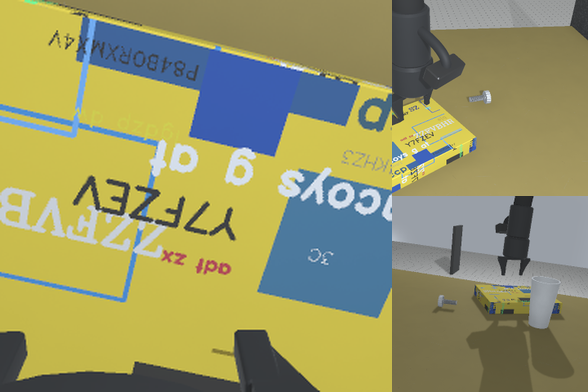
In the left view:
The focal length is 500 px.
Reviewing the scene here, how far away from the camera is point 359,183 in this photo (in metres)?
0.161

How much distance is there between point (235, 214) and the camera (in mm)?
164

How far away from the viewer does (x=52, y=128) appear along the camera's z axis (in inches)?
6.00

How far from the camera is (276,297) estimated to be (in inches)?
6.87

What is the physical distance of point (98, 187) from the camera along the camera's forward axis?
0.159 metres

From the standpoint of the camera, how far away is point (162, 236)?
0.166 metres

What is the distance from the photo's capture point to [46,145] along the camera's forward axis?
0.154 metres
